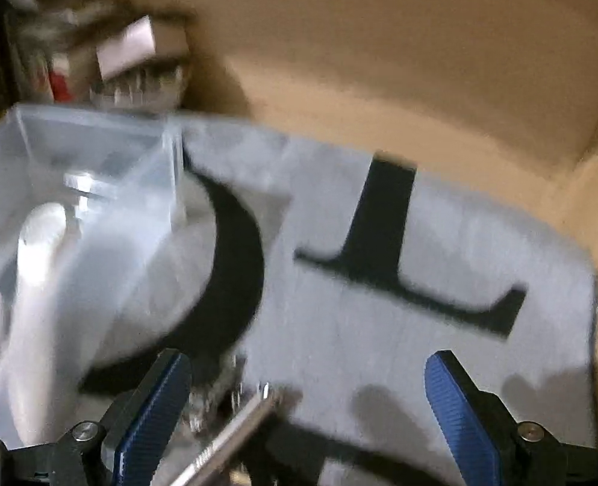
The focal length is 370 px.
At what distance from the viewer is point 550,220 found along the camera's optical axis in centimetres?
34.4

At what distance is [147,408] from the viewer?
0.078m

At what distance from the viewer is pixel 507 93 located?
0.297m

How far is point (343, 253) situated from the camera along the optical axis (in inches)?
10.28

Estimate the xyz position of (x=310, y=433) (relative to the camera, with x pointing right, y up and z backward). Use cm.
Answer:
(0.6, -9.9, -17.6)

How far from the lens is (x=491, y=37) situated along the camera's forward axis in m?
0.268

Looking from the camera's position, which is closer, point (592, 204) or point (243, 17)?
point (592, 204)

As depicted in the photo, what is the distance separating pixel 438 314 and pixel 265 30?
1.006ft

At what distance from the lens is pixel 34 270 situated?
0.180m

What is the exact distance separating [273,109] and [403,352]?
292 millimetres

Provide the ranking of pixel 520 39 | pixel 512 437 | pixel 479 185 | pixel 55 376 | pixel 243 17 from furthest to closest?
pixel 479 185, pixel 243 17, pixel 520 39, pixel 55 376, pixel 512 437

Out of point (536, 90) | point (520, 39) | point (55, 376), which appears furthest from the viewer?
point (536, 90)

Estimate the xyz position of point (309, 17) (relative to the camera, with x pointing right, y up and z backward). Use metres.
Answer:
(0.009, 0.217, -0.310)

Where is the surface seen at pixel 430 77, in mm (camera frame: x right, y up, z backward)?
(125, 161, -317)

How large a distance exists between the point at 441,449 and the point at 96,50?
0.446m

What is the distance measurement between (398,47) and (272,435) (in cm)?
33.1

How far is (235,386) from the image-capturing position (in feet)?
0.623

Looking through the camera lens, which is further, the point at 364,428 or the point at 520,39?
the point at 520,39

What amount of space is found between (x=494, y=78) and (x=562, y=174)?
132 mm

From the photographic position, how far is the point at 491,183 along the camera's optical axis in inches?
14.44

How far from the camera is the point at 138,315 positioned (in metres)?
0.211

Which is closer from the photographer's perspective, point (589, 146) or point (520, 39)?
point (520, 39)

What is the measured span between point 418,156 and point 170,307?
0.294 meters
